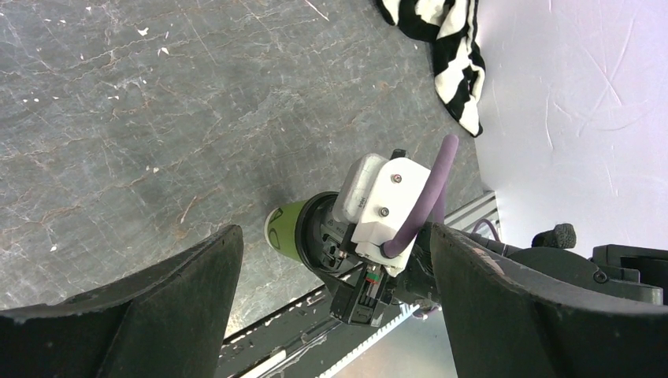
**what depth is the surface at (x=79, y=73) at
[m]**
Depth: 0.317 m.

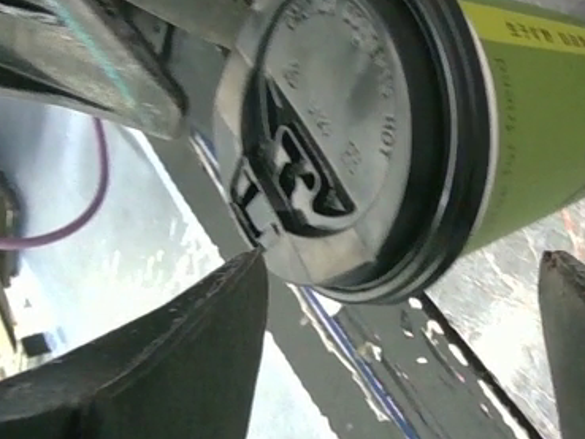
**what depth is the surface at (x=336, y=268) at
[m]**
Depth: 0.165 m.

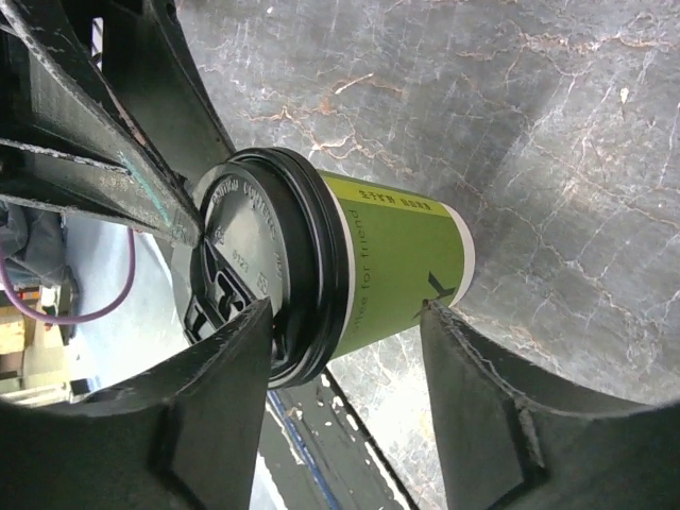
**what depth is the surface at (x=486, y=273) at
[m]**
Depth: 0.220 m.

